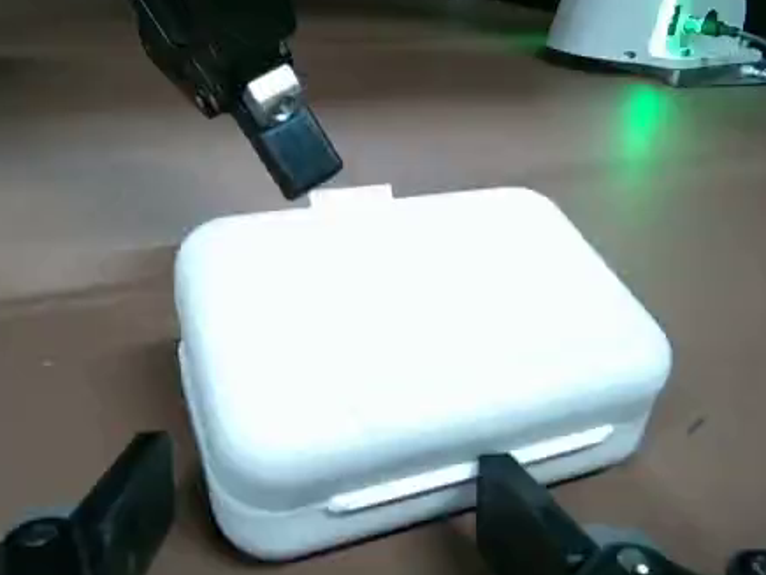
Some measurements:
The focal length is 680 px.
does the metal first-aid case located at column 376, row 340 fall within 20 millimeters of gripper tips
(yes/no)
Answer:
no
